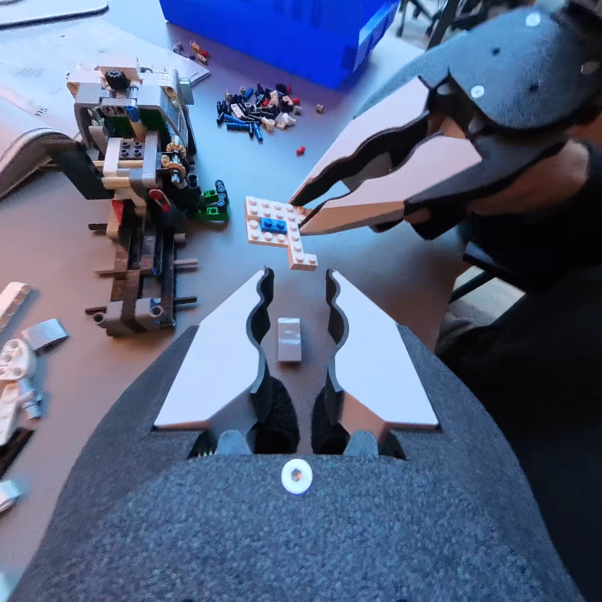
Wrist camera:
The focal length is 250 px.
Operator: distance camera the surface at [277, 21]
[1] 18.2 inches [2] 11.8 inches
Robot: 2
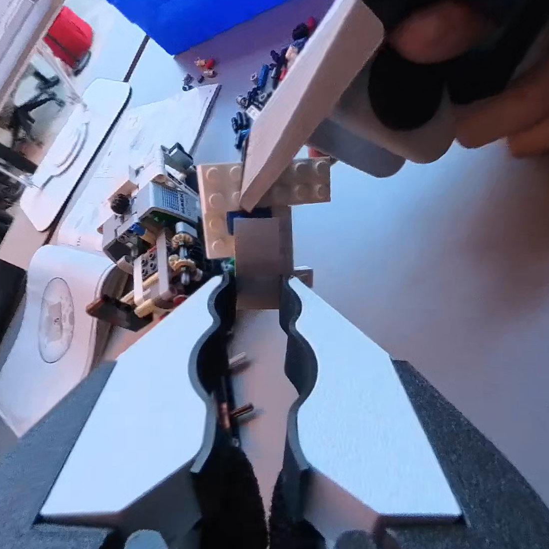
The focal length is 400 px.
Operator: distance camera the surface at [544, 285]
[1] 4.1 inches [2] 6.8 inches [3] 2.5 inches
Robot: 2
